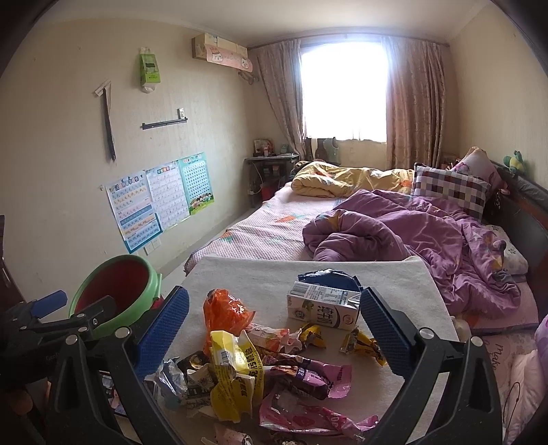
I need to know: is the spot at x=151, y=107 over 0.6 m from the camera?
Options: No | Yes
Answer:
Yes
The table near x=394, y=277 or the spot at x=298, y=289: which one is farther away from the camera?
Options: the table near x=394, y=277 | the spot at x=298, y=289
Answer:
the table near x=394, y=277
Could you check if the spot at x=351, y=192 is closer to the camera than 3 m?
Options: No | Yes
Answer:
Yes
What is the distance between the table near x=394, y=277 and the spot at x=351, y=192, measured point to point?
Options: 0.8 m | 1.5 m | 2.6 m | 0.5 m
Answer:
1.5 m
Which is nearer to us in this shot, the spot at x=146, y=353 or the spot at x=386, y=128?
Options: the spot at x=386, y=128 | the spot at x=146, y=353
Answer:
the spot at x=146, y=353
What's the depth of the spot at x=326, y=134 in this frame?
Options: 2.6 m | 1.5 m
Answer:
2.6 m
